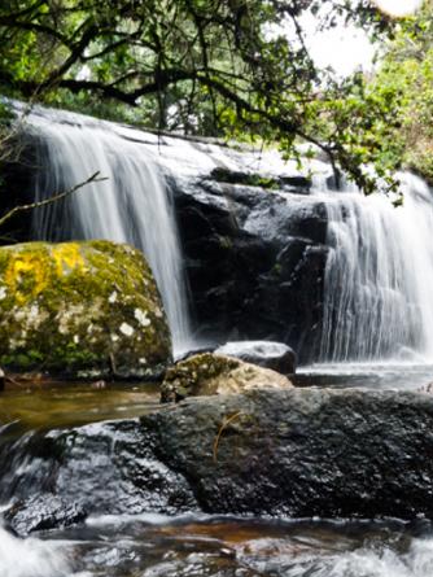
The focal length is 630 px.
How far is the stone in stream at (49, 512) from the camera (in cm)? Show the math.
Endpoints: (4, 525), (82, 504)
Physical size ~ 38.0 cm
Size in pixels = sqrt((82 - 4)**2 + (525 - 504)**2) = 81 px
Distance from the camera = focal length * physical size / size in pixels = 630 * 38.0 / 81 = 295.6 cm
